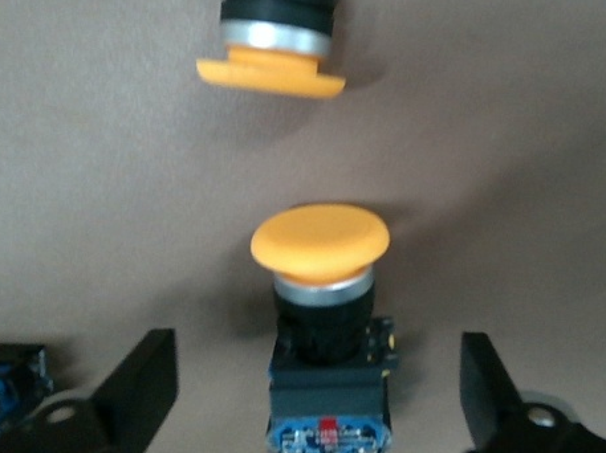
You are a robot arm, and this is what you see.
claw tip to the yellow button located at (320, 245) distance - 0.045 m.
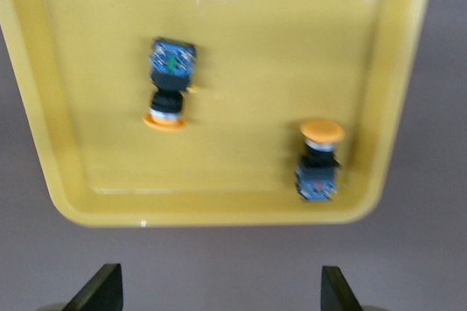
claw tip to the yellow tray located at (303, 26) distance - 0.226 m.
